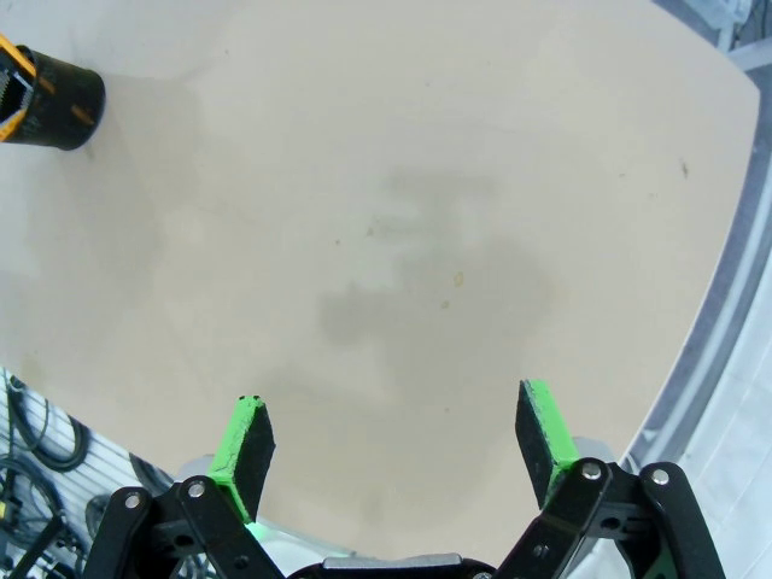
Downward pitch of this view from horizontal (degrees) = 80
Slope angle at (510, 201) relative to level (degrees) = 0
